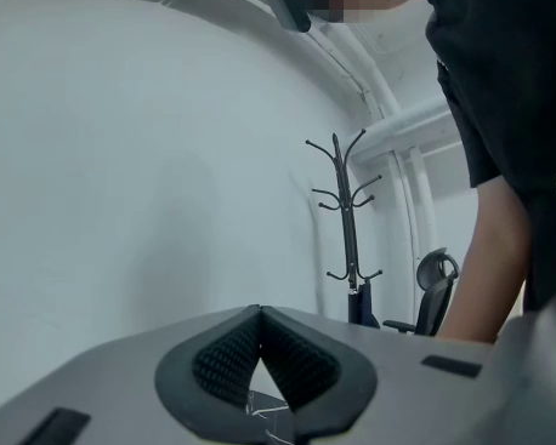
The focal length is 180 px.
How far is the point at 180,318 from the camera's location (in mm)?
525

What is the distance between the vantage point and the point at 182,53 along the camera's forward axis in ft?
2.123

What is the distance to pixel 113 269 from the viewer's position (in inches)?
16.47

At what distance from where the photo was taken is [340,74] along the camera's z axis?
4.500 ft

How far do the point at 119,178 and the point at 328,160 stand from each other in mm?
1255

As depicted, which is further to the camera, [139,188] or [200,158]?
[200,158]

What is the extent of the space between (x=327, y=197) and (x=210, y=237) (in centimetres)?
81.7

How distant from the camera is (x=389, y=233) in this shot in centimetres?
161.4

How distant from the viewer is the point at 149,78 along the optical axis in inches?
21.27

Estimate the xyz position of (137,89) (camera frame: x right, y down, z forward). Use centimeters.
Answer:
(-55.4, -54.2, 50.7)

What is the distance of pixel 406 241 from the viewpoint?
1328 mm

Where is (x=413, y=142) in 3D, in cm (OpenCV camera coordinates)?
(110.9, -63.5, 124.6)

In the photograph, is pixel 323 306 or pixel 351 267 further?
pixel 323 306

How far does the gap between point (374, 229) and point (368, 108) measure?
3.987 ft

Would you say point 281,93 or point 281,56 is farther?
point 281,56

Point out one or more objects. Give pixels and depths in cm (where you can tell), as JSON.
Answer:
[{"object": "chair", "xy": [435, 274]}, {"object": "coat stand", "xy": [347, 221], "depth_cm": 83.0}]

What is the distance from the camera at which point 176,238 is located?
1.853 ft

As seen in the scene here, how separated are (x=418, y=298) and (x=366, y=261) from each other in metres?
0.543
